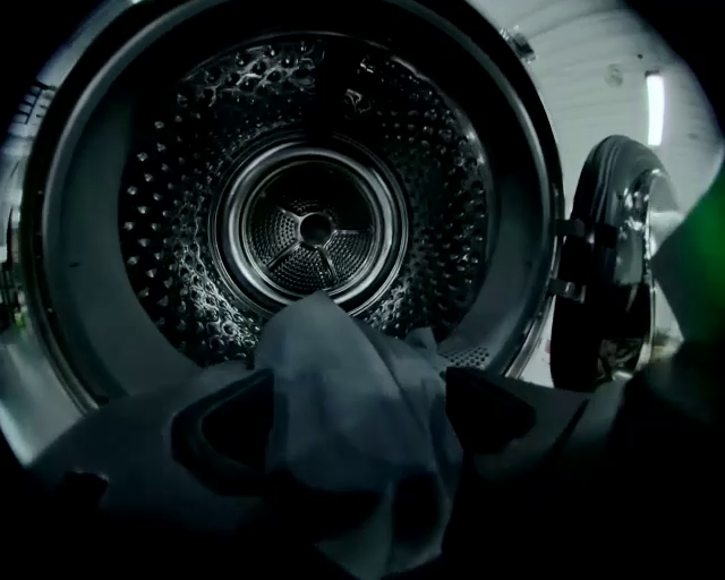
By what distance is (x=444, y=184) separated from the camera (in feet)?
1.135

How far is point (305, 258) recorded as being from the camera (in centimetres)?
49.8

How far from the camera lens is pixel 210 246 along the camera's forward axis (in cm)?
35.1

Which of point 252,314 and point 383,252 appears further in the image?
point 383,252

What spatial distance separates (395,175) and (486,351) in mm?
528

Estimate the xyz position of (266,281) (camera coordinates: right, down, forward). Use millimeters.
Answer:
(-285, -20, 470)

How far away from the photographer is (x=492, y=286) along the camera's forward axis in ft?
0.640

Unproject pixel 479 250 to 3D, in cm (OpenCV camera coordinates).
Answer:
(23.6, -7.6, 30.3)

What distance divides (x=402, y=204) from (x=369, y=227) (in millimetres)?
129

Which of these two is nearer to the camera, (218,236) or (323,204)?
(218,236)

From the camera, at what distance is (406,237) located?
0.543 metres

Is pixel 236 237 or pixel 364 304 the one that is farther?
pixel 364 304

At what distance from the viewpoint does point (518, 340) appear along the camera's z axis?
14.9cm

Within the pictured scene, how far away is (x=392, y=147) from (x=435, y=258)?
0.341m

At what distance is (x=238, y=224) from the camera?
0.396 meters

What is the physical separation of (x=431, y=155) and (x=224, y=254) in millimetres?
576

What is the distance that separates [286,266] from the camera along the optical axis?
19.11 inches
